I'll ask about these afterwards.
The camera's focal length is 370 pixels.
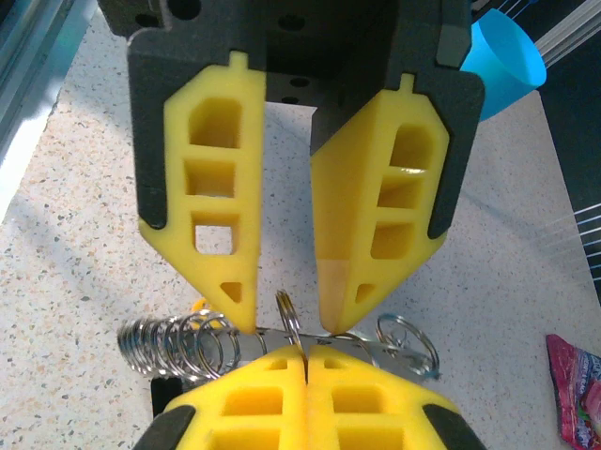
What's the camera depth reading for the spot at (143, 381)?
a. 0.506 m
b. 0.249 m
b. 0.249 m
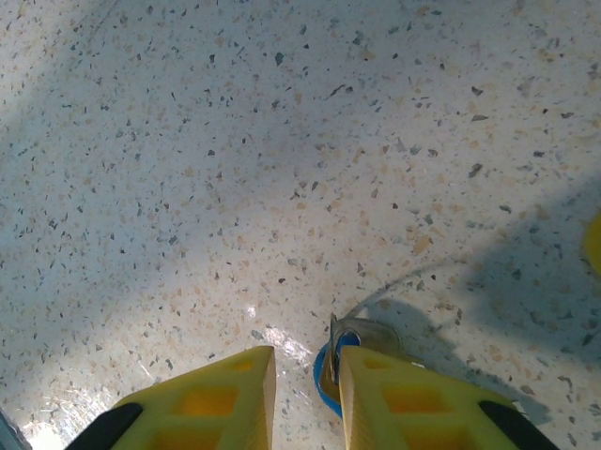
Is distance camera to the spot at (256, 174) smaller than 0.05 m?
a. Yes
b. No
b. No
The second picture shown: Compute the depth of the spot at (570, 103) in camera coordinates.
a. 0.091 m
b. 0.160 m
a. 0.091 m
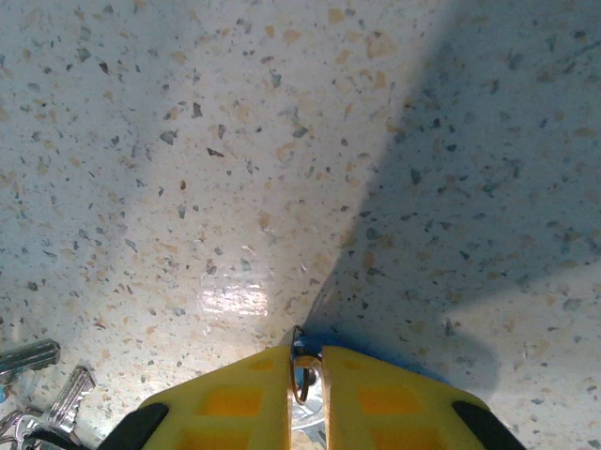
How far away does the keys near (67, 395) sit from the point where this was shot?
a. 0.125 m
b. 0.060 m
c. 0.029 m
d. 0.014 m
a. 0.125 m
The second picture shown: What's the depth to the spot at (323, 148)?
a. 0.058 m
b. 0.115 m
b. 0.115 m
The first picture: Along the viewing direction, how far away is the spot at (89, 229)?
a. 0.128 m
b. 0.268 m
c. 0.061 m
b. 0.268 m
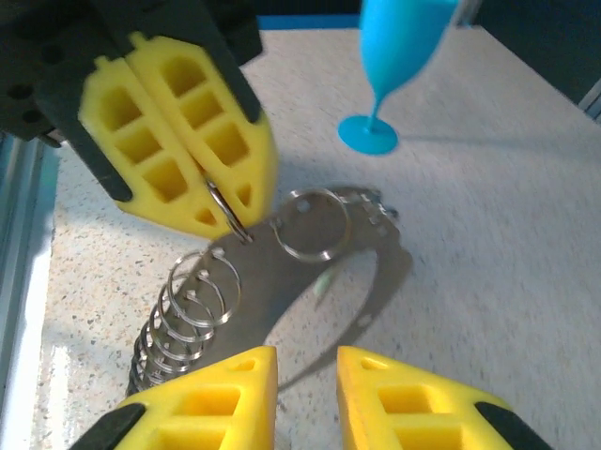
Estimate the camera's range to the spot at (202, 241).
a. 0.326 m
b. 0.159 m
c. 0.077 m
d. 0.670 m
a. 0.326 m
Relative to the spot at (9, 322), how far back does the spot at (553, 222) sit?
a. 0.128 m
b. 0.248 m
a. 0.128 m
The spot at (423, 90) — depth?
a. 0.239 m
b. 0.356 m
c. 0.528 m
c. 0.528 m
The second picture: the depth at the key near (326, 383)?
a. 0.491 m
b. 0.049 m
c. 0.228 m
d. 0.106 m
d. 0.106 m
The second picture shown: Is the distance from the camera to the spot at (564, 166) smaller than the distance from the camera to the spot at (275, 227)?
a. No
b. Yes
b. Yes
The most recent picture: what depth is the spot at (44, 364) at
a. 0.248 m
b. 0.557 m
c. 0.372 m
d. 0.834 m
a. 0.248 m
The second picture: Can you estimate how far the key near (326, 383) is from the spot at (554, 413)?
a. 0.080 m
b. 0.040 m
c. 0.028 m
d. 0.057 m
d. 0.057 m
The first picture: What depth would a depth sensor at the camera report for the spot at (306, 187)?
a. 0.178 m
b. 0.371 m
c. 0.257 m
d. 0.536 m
b. 0.371 m
